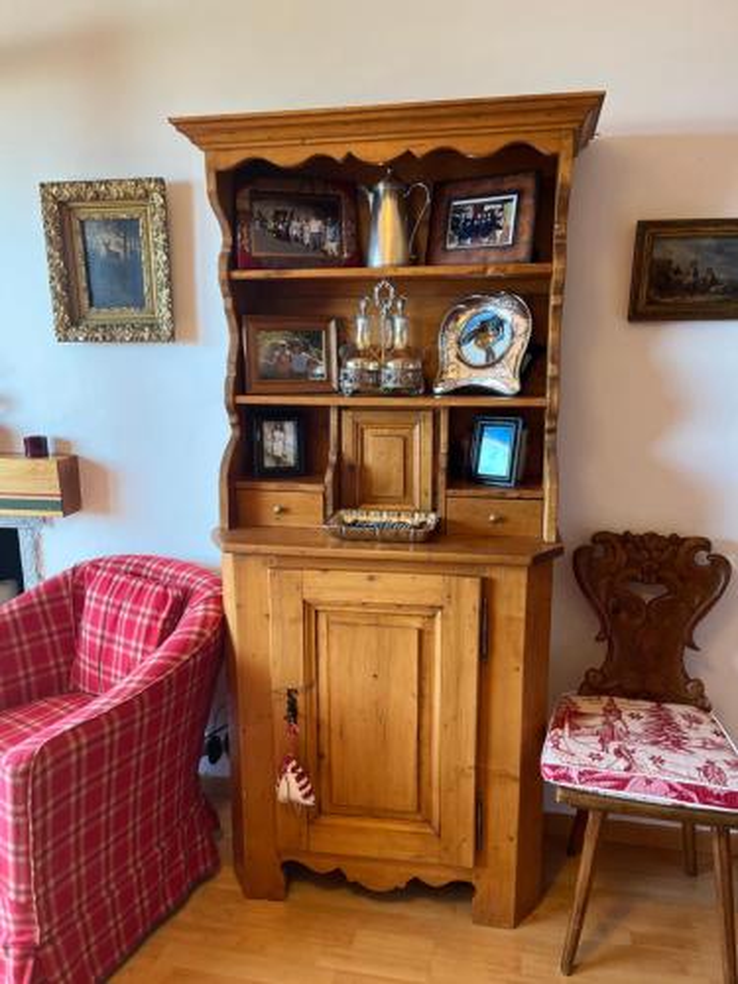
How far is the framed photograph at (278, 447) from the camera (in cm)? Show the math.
Endpoints: (277, 410), (277, 477)
Actual size ≈ 17.9 cm
Size in the image = 477 - 410 = 67 px
Focal length ≈ 730 px
Depth = focal length · actual size / size in the image = 730 · 17.9 / 67 = 195.0 cm
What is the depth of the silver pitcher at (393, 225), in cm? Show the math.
Endpoints: (390, 169), (390, 267)
Actual size ≈ 23.9 cm
Size in the image = 267 - 169 = 98 px
Depth = focal length · actual size / size in the image = 730 · 23.9 / 98 = 178.0 cm
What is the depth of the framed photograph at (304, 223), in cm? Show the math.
Endpoints: (235, 223), (357, 223)
Actual size ≈ 31.0 cm
Size in the image = 357 - 235 = 122 px
Depth = focal length · actual size / size in the image = 730 · 31.0 / 122 = 185.5 cm
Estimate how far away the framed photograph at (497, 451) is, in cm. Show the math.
Endpoints: (498, 416), (499, 487)
Actual size ≈ 17.9 cm
Size in the image = √((499 - 498)² + (487 - 416)²) = 71 px
Depth = focal length · actual size / size in the image = 730 · 17.9 / 71 = 184.0 cm
